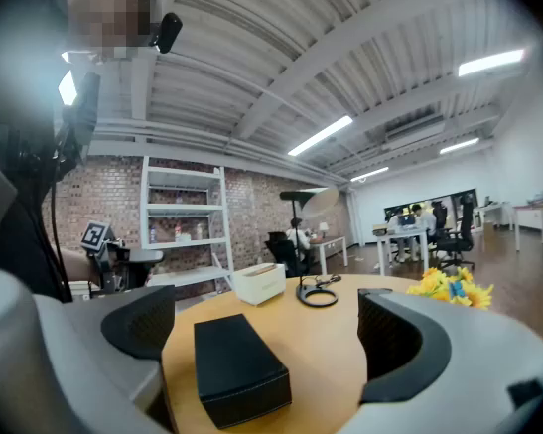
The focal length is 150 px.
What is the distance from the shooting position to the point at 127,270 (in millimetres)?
248

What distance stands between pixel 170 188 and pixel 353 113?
3.351m

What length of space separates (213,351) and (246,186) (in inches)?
110.45

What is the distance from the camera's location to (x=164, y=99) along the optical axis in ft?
4.878

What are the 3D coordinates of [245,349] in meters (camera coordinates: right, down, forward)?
(-0.039, 0.209, 0.190)

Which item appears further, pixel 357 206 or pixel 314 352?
pixel 357 206

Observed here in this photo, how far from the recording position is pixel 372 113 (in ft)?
6.948

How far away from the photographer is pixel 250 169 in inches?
115.62

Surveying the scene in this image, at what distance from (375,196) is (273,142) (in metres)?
3.948

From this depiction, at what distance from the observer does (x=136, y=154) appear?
1672 millimetres

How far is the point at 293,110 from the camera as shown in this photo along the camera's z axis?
2164 mm

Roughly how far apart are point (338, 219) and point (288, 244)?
3.407 metres

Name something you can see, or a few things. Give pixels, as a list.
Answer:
- black box (237, 367)

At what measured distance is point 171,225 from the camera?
183.2 cm

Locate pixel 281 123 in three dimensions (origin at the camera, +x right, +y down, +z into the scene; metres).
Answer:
(0.193, -1.698, 2.482)

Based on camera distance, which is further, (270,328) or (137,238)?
(137,238)

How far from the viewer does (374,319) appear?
2.73 inches
